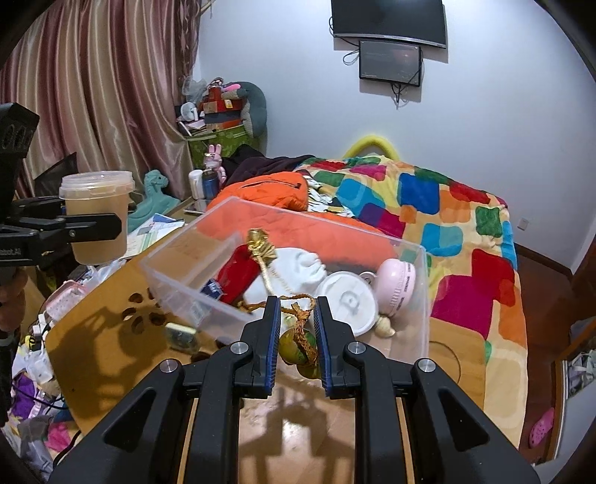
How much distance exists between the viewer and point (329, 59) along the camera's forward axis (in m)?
1.175

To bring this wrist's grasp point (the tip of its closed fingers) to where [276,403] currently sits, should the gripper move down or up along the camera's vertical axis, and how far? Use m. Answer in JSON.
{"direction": "down", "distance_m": 0.096}

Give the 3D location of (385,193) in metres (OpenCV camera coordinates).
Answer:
(0.301, -0.175, 0.695)

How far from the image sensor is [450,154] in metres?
1.181

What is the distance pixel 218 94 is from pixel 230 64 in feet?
1.489

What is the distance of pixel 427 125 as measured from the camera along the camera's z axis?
1.155 m

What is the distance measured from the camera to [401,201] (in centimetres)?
66.3

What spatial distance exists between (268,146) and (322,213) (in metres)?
1.648

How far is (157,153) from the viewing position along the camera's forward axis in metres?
1.513

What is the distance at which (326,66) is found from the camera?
121.9cm

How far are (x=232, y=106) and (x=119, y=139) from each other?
931mm

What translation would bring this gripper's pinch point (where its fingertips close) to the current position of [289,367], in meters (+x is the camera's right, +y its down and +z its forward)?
(-0.004, 0.069, 0.053)

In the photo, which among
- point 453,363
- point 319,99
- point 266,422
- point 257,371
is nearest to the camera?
point 257,371

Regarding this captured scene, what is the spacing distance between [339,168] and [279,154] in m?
1.148

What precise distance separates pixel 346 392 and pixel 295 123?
184.0 cm

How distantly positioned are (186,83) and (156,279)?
214.6cm

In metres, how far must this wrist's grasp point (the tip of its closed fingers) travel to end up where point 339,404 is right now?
0.111

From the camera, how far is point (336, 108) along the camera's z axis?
139.2cm

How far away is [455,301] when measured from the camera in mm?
383

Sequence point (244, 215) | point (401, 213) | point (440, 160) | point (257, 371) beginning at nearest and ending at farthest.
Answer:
point (257, 371) → point (244, 215) → point (401, 213) → point (440, 160)

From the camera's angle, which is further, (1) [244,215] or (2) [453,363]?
(1) [244,215]

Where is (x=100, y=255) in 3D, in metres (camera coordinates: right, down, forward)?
(-0.141, 0.006, 0.123)

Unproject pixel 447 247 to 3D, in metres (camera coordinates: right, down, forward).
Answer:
(0.403, 0.001, 0.507)

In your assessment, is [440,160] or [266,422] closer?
[266,422]

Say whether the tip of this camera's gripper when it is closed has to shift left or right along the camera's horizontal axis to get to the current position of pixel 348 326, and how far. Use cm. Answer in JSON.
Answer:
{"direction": "right", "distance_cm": 2.3}

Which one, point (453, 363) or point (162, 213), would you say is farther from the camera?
point (162, 213)

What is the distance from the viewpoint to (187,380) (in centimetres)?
6.3
